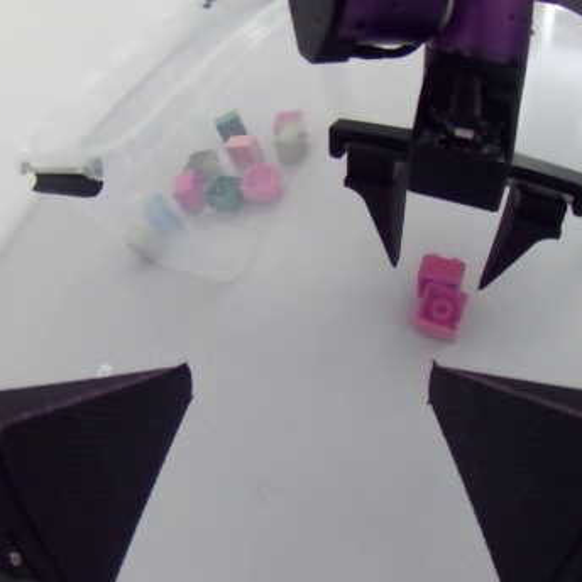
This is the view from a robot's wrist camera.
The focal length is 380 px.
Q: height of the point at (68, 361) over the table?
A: 0.000 m.
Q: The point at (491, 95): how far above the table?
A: 0.166 m.
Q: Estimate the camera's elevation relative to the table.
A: 0.260 m.
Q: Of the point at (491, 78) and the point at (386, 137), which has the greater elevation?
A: The point at (491, 78).
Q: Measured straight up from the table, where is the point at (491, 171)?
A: 0.137 m.
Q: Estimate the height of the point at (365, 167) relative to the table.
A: 0.105 m.
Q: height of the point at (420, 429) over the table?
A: 0.000 m.
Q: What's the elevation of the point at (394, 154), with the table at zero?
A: 0.112 m.
